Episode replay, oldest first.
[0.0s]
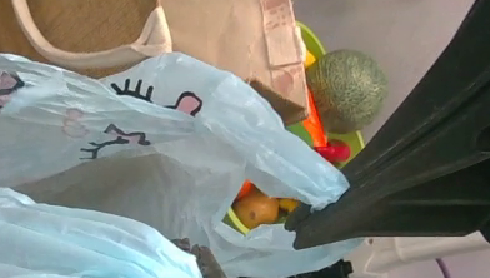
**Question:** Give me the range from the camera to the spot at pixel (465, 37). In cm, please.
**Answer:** About 19.1 cm

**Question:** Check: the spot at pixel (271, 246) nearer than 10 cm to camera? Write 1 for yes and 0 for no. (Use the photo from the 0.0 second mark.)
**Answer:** 0

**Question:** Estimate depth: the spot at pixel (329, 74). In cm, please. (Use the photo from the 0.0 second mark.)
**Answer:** About 76.2 cm

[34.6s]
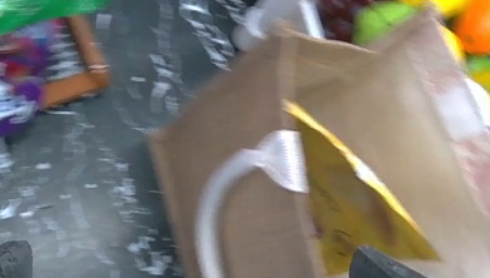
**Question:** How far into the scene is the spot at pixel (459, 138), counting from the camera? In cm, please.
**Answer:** About 41.8 cm

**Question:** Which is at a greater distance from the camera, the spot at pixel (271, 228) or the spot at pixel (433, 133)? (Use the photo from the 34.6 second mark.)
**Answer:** The spot at pixel (433, 133)

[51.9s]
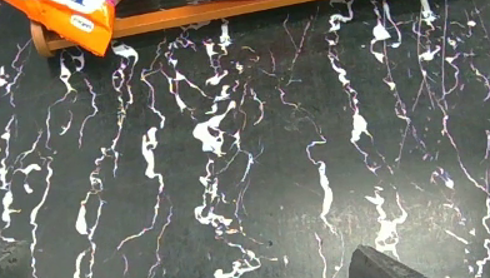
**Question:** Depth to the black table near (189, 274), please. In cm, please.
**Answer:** About 39.8 cm

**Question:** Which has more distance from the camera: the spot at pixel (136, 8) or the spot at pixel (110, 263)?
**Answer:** The spot at pixel (136, 8)

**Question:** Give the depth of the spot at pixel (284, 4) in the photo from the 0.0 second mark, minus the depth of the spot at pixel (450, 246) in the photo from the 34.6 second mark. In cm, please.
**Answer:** 6.9 cm

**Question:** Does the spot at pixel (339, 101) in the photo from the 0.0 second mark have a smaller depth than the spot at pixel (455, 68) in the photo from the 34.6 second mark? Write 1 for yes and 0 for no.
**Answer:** 0

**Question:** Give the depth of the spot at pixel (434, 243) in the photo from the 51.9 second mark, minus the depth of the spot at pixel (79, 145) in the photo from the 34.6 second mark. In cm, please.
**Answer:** -12.7 cm

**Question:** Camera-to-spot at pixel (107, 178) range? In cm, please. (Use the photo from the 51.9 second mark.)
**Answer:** About 45.4 cm

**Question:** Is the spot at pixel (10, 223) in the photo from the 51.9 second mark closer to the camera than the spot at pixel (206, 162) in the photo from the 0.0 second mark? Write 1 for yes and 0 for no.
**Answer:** 0

